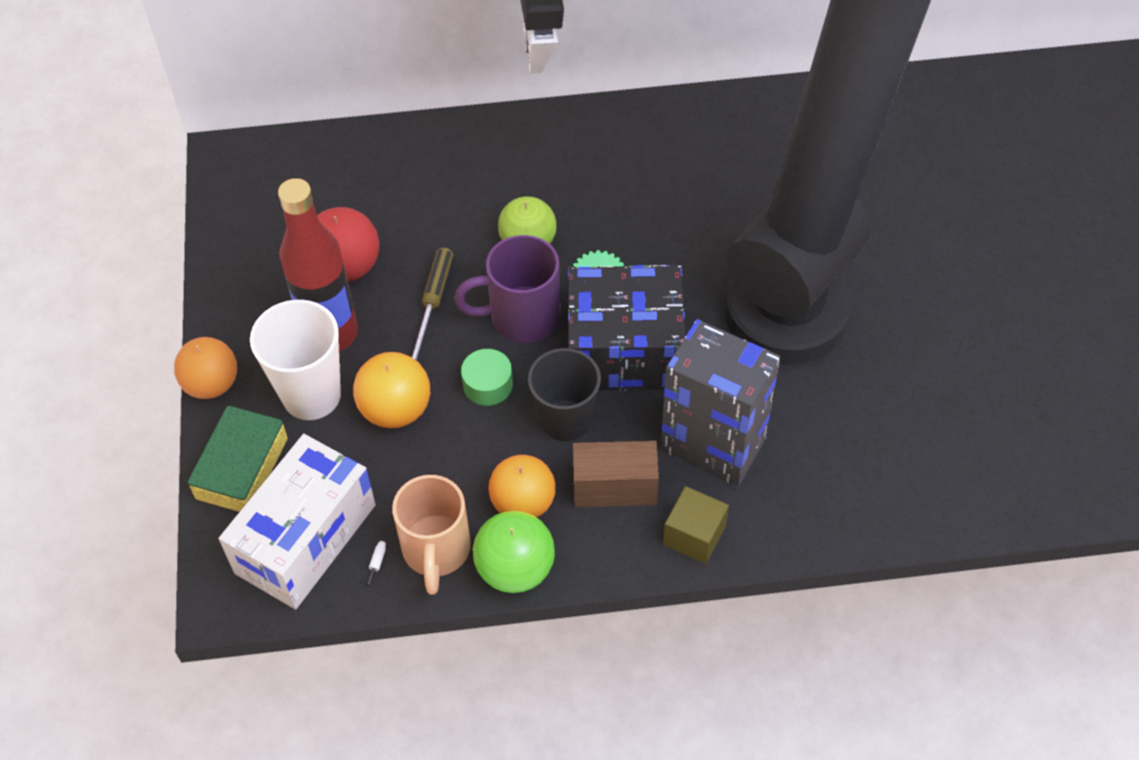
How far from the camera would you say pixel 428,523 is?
roughly 1.50 meters
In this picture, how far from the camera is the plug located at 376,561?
roughly 1.47 meters
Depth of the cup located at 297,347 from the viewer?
roughly 1.57 meters
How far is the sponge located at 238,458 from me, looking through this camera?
roughly 1.51 meters
